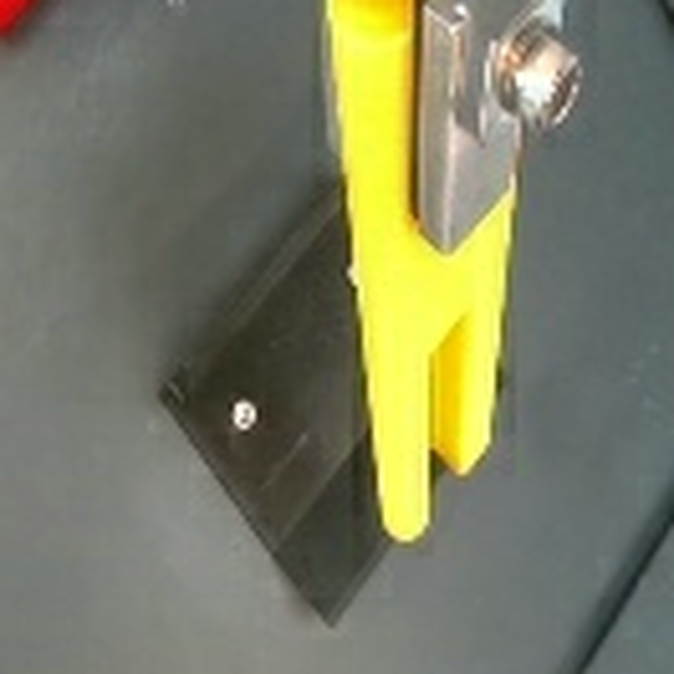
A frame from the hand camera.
[request] How far is point (38,140) located from point (620,365)? (Unit: centimetres) Digits only.
[reply] 31.0
[request] Find the depth of point (620,365). (Unit: centimetres) Digits only.
[reply] 43.5
[request] Find which of point (538,43) and point (114,191) lies farther from the camera.
[reply] point (114,191)
[request] Estimate the camera's range to point (181,130). (Unit: centimetres) Digits only.
[reply] 37.8
[request] Distance between point (538,43) and point (114,191) please
(Unit: centimetres) Digits only.
[reply] 28.9
[request] What distance is there between point (155,125) and point (237,594)? (Unit: centimetres) Digits only.
[reply] 16.8
[request] How far from the camera would you say point (237,594) is? (Unit: centimetres) Digits only.
[reply] 37.2
